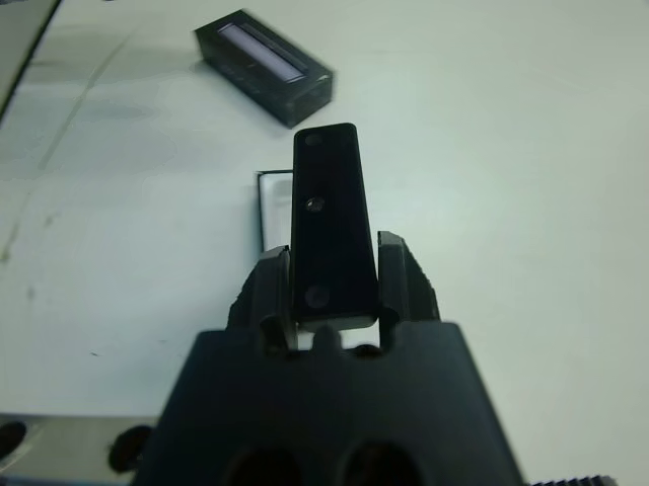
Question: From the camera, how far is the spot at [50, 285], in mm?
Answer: About 182 mm.

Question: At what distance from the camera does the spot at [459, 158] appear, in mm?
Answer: Roughly 258 mm.

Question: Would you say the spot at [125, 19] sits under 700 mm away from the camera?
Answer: Yes.

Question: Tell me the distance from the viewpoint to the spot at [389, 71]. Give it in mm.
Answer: It's 296 mm away.

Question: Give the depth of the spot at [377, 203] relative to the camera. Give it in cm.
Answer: The depth is 23.1 cm.

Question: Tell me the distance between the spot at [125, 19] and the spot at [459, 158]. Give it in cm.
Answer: Close to 34.8 cm.

